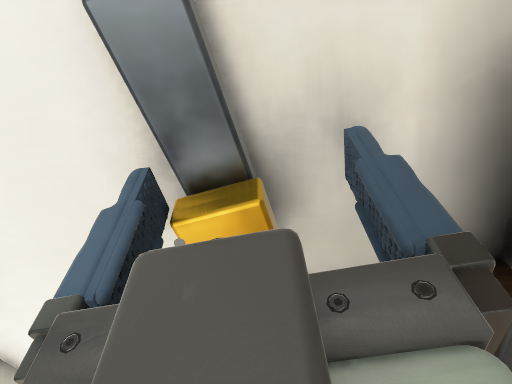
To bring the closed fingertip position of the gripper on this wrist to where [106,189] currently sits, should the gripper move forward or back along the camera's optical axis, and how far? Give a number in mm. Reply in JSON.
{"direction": "forward", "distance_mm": 34}

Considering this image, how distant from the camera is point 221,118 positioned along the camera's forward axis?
14.9 centimetres

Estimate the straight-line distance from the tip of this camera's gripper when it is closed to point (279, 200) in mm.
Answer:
52

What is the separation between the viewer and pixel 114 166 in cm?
18.3

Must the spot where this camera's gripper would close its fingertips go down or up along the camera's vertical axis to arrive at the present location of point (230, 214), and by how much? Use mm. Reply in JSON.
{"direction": "down", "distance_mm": 22}

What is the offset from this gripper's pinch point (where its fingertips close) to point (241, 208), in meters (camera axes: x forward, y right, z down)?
(-0.006, -0.004, 0.018)

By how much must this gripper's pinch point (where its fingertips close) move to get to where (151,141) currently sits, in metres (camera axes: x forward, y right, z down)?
(0.016, -0.055, -0.018)

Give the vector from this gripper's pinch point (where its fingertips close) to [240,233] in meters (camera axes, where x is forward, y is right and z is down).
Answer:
(0.004, -0.005, 0.032)

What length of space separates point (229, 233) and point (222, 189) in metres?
0.024

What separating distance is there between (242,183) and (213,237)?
0.105 ft

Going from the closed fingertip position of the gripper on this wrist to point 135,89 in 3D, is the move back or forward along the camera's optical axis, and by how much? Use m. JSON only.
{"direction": "back", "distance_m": 0.019}

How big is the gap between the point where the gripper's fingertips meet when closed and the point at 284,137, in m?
0.033

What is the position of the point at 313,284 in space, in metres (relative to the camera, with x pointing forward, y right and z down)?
(0.071, 0.013, 0.021)

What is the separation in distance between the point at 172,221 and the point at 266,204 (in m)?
0.048

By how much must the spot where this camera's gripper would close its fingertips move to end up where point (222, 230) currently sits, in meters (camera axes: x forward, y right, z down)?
(0.002, -0.014, 0.030)

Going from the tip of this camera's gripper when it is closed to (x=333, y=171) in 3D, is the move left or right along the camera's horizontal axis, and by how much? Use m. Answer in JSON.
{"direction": "right", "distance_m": 0.051}

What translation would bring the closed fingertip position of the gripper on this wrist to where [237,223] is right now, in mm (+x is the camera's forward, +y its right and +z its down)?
(-1, -6, 26)

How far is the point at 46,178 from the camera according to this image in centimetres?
18.5

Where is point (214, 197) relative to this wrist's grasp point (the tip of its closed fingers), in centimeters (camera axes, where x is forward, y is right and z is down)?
(0.4, -1.8, 1.3)

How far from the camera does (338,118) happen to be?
17.1 cm
